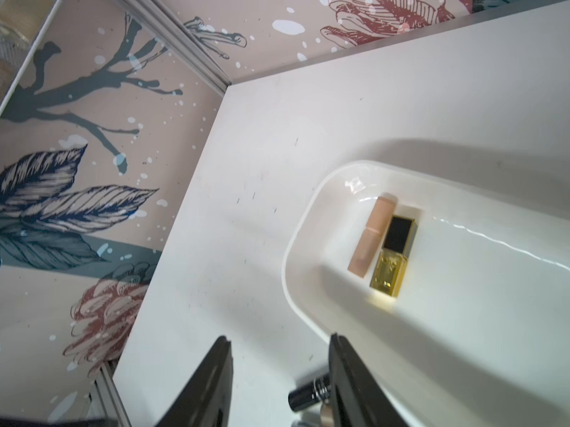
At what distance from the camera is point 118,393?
19.04 inches

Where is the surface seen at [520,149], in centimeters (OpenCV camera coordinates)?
(22.2, -5.6, 23.3)

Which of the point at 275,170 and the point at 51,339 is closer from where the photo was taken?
the point at 275,170

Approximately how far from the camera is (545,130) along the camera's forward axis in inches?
8.93

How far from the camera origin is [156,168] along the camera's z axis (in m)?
0.571

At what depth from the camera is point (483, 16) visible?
0.293 meters

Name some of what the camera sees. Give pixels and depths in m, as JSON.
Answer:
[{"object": "gold-cased lipstick", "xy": [392, 259], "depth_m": 0.244}, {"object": "white storage box", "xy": [334, 228], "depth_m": 0.311}]

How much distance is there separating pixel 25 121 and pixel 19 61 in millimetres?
135

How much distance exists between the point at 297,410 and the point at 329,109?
14.99 inches

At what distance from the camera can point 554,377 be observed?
0.181 metres

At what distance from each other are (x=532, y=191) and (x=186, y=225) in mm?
536

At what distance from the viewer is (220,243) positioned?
439 mm

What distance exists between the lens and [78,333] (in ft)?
1.670

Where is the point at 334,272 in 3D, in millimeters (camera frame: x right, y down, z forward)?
(61, 68, 299)

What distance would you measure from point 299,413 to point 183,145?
0.572 m

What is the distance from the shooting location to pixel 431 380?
0.716ft

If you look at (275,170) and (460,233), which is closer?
(460,233)

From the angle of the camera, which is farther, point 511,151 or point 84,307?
point 84,307
